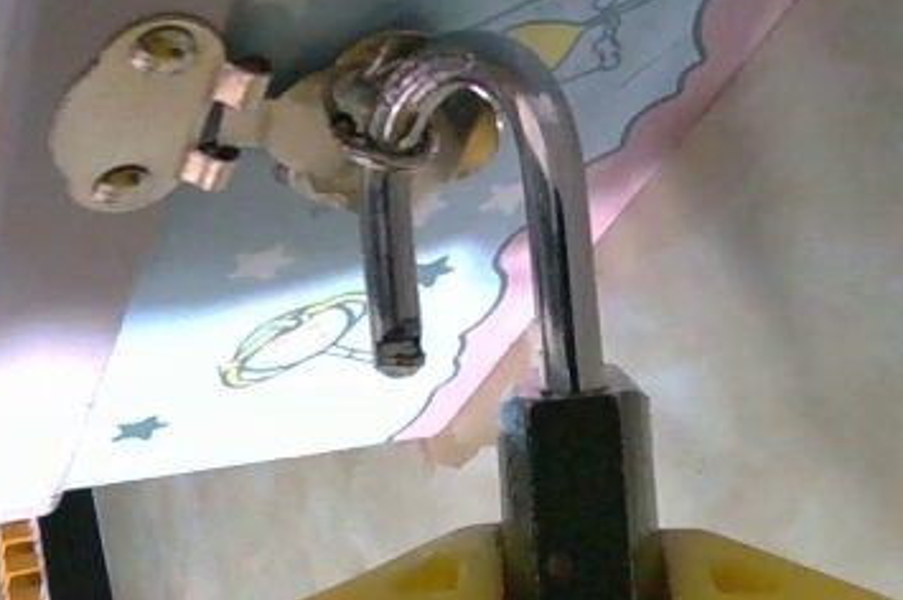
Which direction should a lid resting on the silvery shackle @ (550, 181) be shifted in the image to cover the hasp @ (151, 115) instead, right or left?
Left
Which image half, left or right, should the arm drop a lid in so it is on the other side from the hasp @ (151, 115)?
Right
